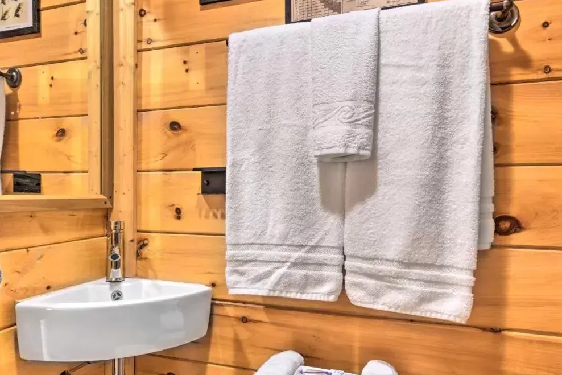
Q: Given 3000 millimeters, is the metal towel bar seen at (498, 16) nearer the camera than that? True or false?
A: true
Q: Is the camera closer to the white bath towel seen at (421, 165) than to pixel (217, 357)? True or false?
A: true
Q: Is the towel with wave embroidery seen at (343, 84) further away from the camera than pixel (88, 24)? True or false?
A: false
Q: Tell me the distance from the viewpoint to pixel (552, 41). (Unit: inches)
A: Around 44.7 inches.
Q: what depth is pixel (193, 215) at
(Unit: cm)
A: Approximately 144.3 centimeters.
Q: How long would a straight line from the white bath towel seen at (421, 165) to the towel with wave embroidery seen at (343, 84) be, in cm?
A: That's roughly 24.0 centimeters.
